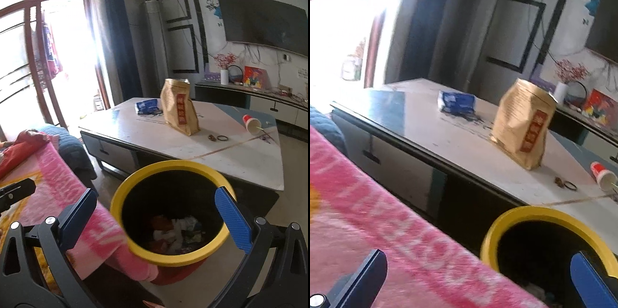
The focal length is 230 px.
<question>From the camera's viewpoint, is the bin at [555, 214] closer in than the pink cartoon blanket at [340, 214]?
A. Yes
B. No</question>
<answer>B</answer>
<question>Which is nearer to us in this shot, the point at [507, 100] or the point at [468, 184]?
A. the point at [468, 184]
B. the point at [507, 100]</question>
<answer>A</answer>
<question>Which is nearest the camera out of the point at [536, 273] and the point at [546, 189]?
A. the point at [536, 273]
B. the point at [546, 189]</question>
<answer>A</answer>
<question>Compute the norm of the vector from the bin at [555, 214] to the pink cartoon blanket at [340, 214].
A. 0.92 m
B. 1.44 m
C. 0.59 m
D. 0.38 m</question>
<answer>D</answer>
